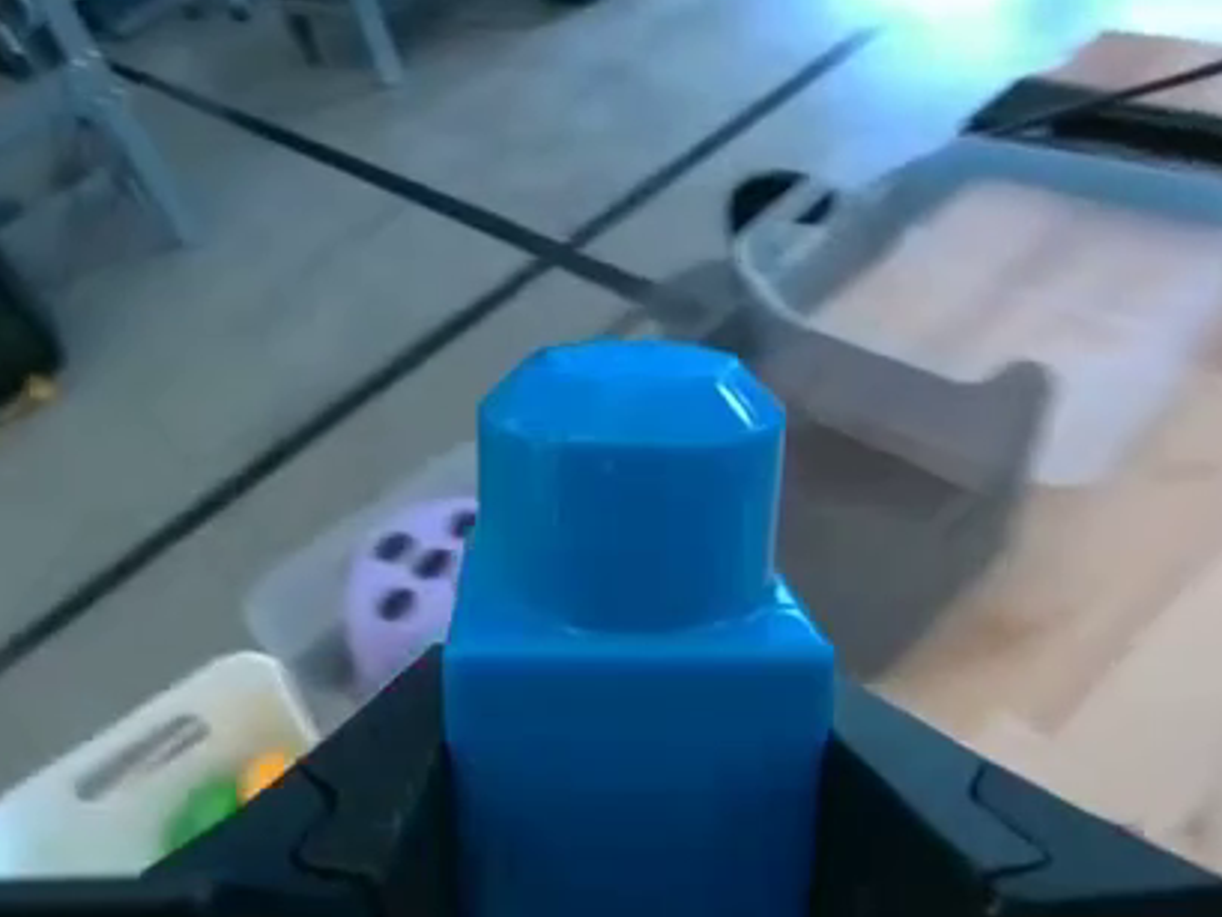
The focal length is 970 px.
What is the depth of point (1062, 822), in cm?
6.5
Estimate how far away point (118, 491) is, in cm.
215.9
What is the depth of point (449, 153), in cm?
286.4
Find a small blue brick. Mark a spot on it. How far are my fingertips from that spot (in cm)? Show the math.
Where the fingertips would meet: at (619, 691), depth ≈ 11.0 cm
Small blue brick: at (637, 661), depth ≈ 7.9 cm
Forward = object depth − fingertip depth = 7.9 − 11.0 = -3.1 cm
Right of the fingertips ≈ -0.1 cm
Down from the fingertips ≈ -0.8 cm
Total distance = √(forward² + right² + down²) = √((-3.1)² + (-0.1)² + (-0.8)²) = 3.2 cm
